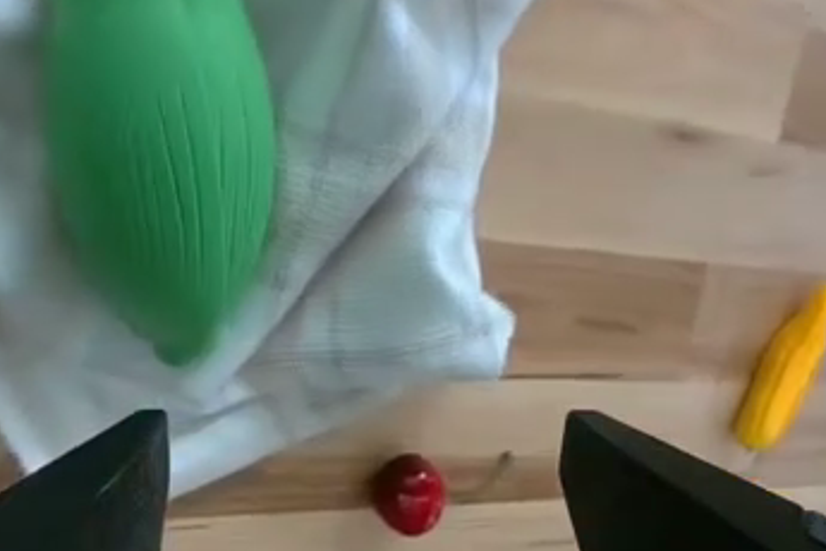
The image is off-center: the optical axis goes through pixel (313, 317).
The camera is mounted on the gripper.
Report the 3D vector pointing from the gripper's fingertips to the green toy. Axes: x right, y down, z forward. Units: cm.
Answer:
(-4.0, -5.8, 4.2)
